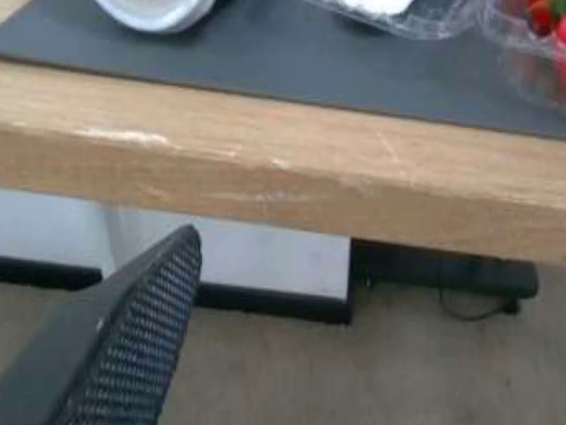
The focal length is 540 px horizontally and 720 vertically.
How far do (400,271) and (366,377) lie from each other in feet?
0.62

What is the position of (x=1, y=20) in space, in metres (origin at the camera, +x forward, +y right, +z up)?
(0.250, -0.119, 0.062)

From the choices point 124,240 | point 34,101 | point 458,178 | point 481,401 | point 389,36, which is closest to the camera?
point 458,178

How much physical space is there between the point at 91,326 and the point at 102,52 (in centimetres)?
15.6

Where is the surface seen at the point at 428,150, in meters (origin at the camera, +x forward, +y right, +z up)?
(0.188, 0.053, 0.016)

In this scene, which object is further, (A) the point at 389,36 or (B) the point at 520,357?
(B) the point at 520,357

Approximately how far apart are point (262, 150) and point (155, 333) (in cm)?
9.1

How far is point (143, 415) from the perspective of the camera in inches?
3.91

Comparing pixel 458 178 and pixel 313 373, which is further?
pixel 313 373

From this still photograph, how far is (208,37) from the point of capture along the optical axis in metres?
0.24

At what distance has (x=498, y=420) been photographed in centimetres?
94.1

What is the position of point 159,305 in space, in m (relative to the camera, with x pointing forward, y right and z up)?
(0.104, -0.022, -0.013)

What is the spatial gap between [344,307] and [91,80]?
902 millimetres

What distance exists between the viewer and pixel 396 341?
3.485 ft

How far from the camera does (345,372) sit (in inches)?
40.11

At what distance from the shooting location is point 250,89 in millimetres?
211

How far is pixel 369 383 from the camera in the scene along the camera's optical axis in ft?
3.29

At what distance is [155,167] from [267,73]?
0.183ft

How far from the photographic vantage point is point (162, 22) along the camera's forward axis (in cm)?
22.8

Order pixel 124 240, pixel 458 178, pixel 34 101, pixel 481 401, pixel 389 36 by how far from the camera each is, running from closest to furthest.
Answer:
pixel 458 178 < pixel 34 101 < pixel 389 36 < pixel 481 401 < pixel 124 240

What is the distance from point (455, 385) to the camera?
3.259ft

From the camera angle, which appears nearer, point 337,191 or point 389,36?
point 337,191

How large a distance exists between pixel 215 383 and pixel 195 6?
846 millimetres
